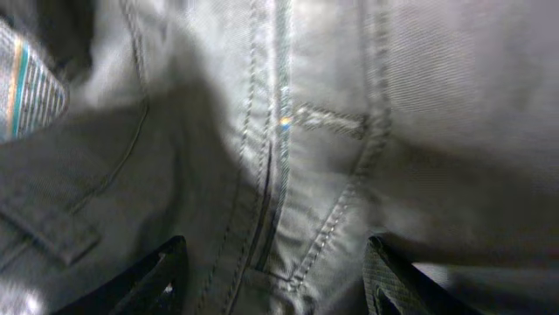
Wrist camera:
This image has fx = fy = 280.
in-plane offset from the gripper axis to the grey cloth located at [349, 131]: right 3cm / up 4cm
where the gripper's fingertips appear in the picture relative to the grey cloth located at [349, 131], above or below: below
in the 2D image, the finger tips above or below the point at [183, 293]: above
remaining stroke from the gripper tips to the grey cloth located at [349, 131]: 3cm
